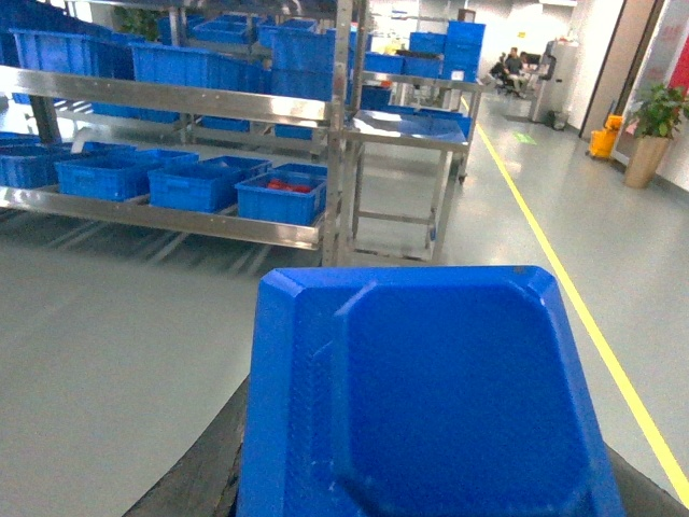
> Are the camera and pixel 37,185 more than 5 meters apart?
nope
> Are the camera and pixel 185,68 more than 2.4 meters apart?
nope
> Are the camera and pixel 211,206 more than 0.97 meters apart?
yep
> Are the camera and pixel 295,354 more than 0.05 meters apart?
yep
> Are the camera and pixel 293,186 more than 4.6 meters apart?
nope
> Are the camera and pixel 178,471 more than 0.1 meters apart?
nope
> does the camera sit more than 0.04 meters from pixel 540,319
yep
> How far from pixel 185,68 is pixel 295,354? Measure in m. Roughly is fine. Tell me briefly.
Somewhere around 2.0 meters.
